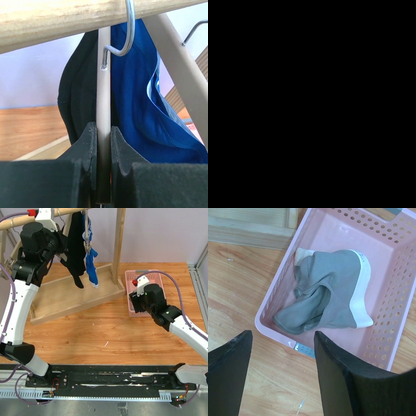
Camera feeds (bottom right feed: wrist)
The gap from the gripper tips to the pink basket at (411, 273) is around 28.0 centimetres.
